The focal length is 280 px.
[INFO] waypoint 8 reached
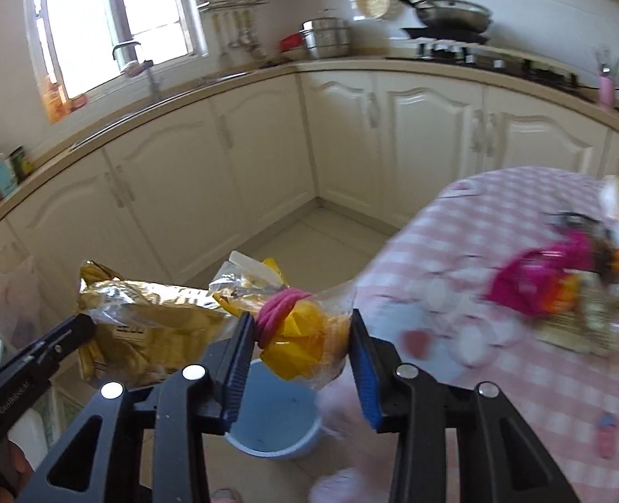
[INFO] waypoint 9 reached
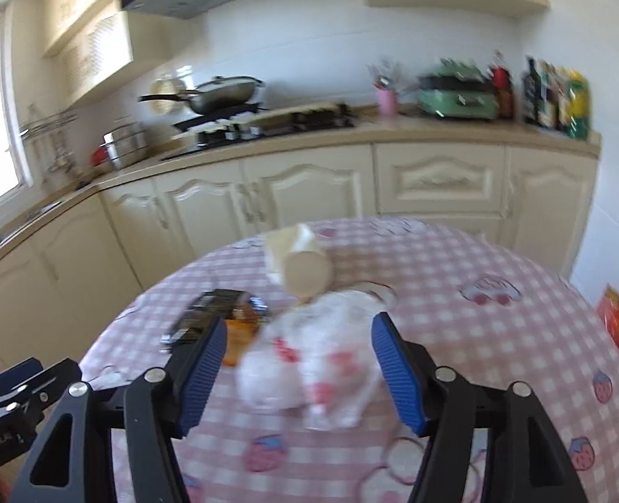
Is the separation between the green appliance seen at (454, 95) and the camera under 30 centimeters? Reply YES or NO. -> NO
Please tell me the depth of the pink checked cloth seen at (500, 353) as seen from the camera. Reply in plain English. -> That's 18.1 centimeters.
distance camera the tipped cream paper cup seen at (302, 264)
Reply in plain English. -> 27.3 centimeters or so.
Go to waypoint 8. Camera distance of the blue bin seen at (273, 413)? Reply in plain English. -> It's 70.0 centimeters away.
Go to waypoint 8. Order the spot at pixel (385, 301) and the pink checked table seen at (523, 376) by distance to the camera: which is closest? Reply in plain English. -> That's the pink checked table seen at (523, 376).
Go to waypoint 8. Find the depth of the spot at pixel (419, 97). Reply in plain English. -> About 77.0 centimeters.
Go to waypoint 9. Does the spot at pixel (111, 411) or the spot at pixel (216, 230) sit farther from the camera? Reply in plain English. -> Farther: the spot at pixel (216, 230)
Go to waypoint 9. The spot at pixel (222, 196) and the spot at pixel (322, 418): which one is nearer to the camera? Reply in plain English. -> The spot at pixel (322, 418) is closer.
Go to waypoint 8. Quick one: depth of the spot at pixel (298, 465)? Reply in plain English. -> The spot at pixel (298, 465) sits about 61.1 centimeters away.
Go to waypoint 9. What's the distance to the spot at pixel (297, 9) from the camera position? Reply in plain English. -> 94.4 centimeters or so.
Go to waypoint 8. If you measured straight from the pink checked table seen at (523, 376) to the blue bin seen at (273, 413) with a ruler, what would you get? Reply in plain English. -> My estimate is 73.9 centimeters.
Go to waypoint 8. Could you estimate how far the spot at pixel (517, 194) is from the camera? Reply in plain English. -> Maybe 23.7 centimeters.
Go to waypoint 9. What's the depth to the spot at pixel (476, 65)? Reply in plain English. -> It's 89.8 centimeters away.
